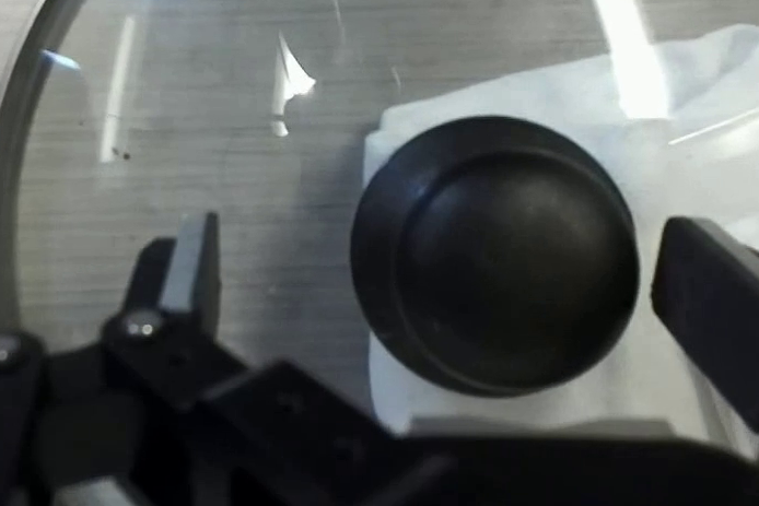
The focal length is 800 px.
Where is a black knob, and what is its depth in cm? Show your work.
Location: (494, 246)
Edge pixels: (351, 256), (637, 256)
Apparent span = 637 - 351 = 286 px
Physical span: about 5.6 cm
Depth = focal length * physical span / apparent span = 800 * 5.6 / 286 = 15.7 cm
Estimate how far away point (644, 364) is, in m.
0.20
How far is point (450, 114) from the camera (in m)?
0.21
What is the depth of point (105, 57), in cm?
21.6
